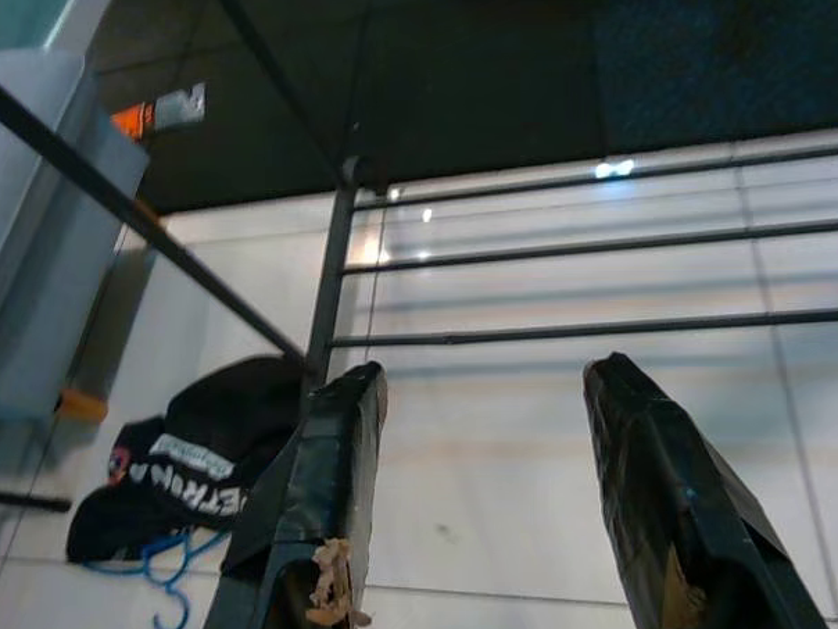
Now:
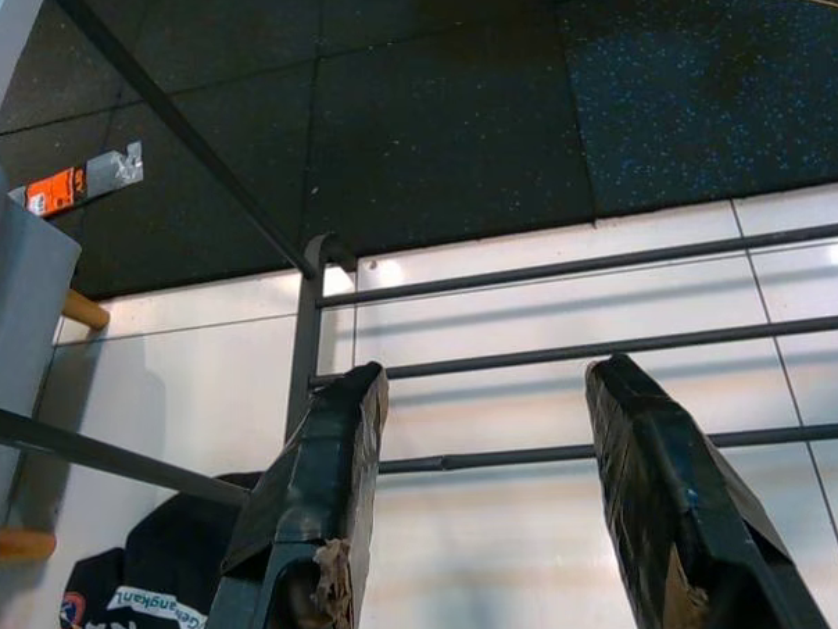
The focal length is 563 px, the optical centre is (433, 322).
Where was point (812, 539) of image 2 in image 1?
[772, 426]
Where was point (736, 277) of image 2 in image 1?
[728, 207]
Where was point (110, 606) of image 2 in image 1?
[151, 451]
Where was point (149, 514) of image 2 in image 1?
[189, 385]
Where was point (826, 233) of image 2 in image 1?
[807, 159]
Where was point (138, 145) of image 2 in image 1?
[201, 85]
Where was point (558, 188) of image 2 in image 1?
[573, 128]
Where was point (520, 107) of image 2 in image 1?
[546, 59]
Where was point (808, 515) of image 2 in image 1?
[771, 406]
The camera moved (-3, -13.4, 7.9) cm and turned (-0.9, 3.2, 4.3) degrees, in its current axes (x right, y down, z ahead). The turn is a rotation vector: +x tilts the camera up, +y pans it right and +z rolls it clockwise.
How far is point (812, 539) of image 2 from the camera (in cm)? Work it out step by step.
Match in image 1: (772, 426)
Lens distortion: small
Without the rotation = (772, 426) rotated by (0.9, -3.2, -4.3) degrees = (736, 390)
Parallax in y = 390 - 539 = -149 px
Pixels from centre = 390 - 322 = 68 px
Depth = (focal length * move down - pixels from centre * move ahead) / parallax = (563 * (-13.4) - 68 * 7.9) / (-149) = (-7544.2 - 537.2) / (-149) = -8081.4 / (-149) = 54.2 cm
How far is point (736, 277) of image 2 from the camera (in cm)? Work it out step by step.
Match in image 1: (728, 207)
Lens distortion: small
Without the rotation = (728, 207) rotated by (0.9, -3.2, -4.3) degrees = (681, 181)
Parallax in y = 181 - 277 = -96 px
Pixels from centre = 181 - 322 = -141 px
Depth = (focal length * move down - pixels from centre * move ahead) / parallax = (563 * (-13.4) - (-141) * 7.9) / (-96) = (-7544.2 - (-1113.9)) / (-96) = -6430.3 / (-96) = 67.0 cm
